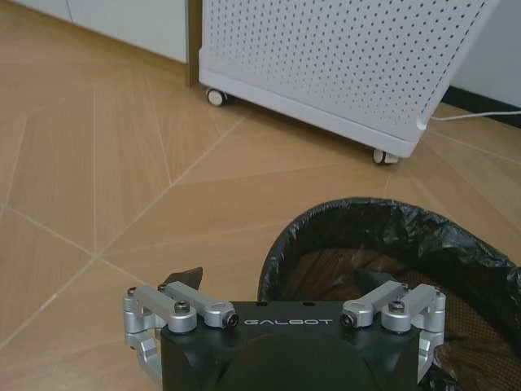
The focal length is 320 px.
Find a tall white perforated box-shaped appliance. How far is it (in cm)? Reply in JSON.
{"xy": [362, 69], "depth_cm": 64.2}
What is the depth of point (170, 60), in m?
0.916
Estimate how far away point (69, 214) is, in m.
0.548
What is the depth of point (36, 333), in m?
0.414
